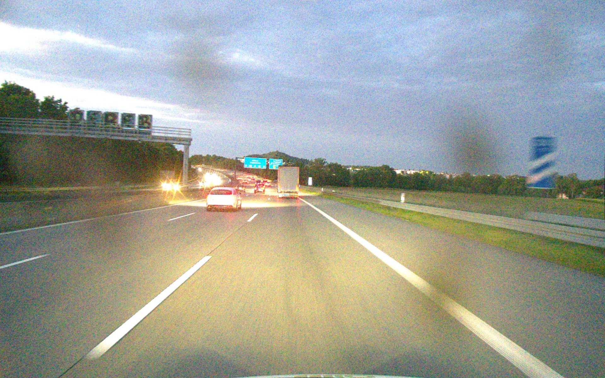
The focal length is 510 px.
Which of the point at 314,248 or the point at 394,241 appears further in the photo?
the point at 394,241

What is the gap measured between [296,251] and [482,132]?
7473mm

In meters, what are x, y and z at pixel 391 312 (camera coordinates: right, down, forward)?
(1.03, 1.49, 6.27)

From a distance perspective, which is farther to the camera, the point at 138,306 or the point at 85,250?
the point at 85,250

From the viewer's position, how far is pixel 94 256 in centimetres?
1082

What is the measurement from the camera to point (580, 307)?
6.62 metres

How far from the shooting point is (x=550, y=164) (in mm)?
15262

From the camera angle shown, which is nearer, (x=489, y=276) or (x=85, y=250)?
(x=489, y=276)

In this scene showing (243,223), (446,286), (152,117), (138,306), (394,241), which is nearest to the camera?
(138,306)

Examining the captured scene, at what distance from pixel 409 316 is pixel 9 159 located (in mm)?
68097

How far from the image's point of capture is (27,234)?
15.5 metres

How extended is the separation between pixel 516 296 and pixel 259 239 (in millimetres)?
8517

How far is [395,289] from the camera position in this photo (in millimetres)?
7638

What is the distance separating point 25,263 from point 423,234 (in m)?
11.7

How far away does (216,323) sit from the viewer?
5.65 meters

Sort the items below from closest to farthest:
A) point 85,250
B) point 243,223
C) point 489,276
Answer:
point 489,276 → point 85,250 → point 243,223

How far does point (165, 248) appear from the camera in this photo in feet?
40.4

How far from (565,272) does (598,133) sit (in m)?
7.12

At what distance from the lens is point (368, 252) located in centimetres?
1196

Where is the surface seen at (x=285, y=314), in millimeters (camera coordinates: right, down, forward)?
(-258, 1476, 6140)

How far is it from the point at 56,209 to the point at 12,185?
158ft

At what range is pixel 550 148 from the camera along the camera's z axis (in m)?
15.2

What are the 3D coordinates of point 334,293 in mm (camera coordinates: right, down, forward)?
(392, 1479, 7355)
